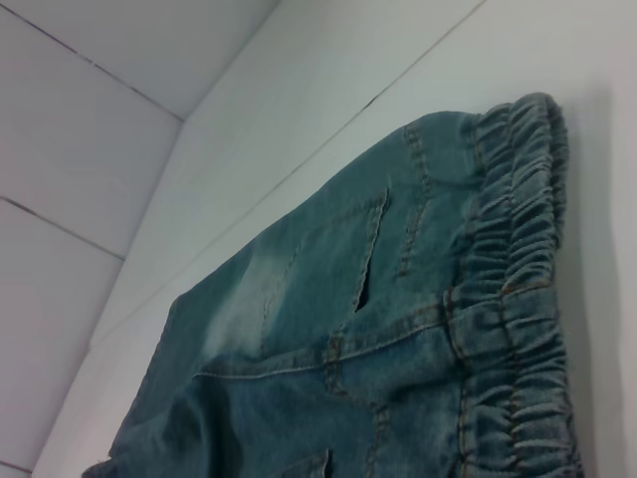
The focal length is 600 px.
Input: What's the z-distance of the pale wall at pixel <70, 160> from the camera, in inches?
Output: Maybe 44.1 inches.
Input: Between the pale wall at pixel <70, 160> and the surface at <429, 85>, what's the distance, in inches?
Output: It's about 34.4 inches.
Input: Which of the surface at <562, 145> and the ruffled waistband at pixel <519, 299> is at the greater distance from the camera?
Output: the surface at <562, 145>
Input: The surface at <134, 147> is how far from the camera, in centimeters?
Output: It's roughly 122.5 centimeters from the lens.
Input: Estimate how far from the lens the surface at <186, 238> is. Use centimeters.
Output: It's 82.0 centimeters away.
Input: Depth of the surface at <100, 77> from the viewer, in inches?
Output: The depth is 48.4 inches.
